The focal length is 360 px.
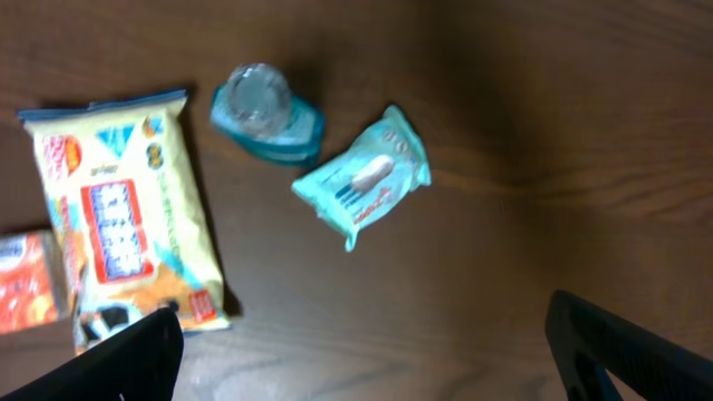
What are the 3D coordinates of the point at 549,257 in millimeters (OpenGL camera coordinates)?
(212, -64, -387)

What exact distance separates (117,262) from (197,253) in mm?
62

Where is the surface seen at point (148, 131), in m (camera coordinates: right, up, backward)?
(-0.170, 0.056, -0.299)

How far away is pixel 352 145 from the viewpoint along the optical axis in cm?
34.2

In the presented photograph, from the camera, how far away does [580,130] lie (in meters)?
0.395

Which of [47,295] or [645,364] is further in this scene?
[47,295]

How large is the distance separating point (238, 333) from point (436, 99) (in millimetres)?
302

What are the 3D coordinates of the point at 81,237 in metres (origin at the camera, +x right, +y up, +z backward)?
(-0.220, -0.032, -0.290)

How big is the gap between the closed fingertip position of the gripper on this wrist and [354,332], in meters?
0.280

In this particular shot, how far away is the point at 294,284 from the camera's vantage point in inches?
13.74

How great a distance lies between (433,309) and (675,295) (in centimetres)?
28.9

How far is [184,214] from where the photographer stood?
31.1cm

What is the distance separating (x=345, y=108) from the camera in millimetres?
359

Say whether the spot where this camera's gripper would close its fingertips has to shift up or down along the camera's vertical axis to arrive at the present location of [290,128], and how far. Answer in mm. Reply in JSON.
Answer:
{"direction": "up", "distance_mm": 76}

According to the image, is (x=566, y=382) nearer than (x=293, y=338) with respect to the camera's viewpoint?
Yes

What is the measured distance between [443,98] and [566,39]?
0.160m

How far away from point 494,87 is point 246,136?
287 mm

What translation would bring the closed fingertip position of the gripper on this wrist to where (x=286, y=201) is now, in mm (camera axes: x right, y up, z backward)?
(-64, 33, -254)

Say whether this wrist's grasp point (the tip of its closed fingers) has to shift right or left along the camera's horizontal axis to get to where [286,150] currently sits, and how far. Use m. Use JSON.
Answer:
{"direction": "left", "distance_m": 0.042}

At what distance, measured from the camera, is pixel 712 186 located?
0.418 meters

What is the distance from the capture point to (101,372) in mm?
64

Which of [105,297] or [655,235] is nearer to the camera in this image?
[105,297]

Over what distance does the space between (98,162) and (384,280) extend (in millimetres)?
273

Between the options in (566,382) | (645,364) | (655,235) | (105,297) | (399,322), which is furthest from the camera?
(655,235)

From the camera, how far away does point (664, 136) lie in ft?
1.346

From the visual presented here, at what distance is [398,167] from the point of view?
1.081ft

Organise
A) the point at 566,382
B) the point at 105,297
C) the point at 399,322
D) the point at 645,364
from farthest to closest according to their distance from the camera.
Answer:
the point at 399,322
the point at 105,297
the point at 566,382
the point at 645,364
